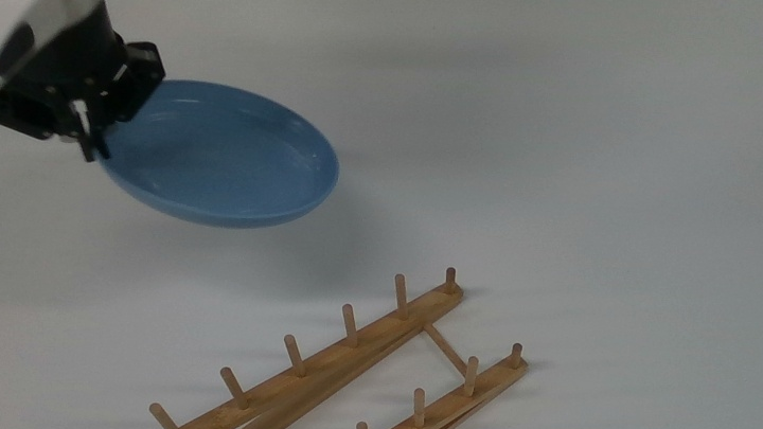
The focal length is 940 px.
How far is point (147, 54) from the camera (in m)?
0.665
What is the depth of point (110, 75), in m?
0.653
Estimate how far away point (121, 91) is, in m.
0.698
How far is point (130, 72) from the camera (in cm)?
66.7
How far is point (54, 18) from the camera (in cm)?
54.2
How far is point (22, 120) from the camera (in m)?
0.657
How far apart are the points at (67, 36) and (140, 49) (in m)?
0.092
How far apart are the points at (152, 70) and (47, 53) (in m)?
0.092
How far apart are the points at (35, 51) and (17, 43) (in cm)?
4.8
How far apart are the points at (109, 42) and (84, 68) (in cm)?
2.5
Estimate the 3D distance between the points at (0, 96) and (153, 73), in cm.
10.1
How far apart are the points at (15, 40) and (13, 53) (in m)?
0.008
